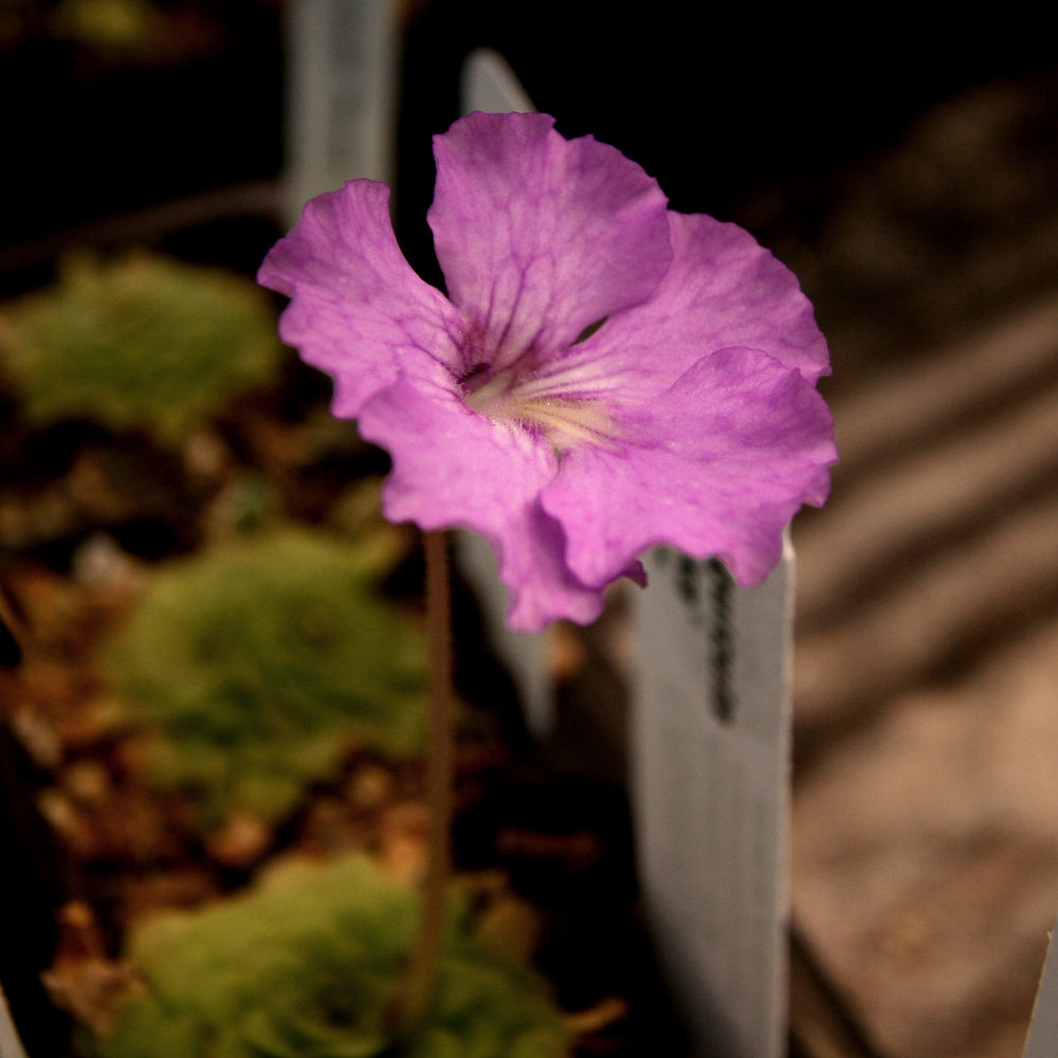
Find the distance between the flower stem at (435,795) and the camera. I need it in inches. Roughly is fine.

~5 in

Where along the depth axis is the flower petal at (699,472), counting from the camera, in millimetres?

~99 mm

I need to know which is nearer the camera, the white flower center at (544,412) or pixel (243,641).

the white flower center at (544,412)

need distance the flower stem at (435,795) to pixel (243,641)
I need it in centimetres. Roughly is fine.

~5 cm

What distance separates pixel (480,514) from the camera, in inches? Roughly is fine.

~4 in

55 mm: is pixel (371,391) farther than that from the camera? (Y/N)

Y

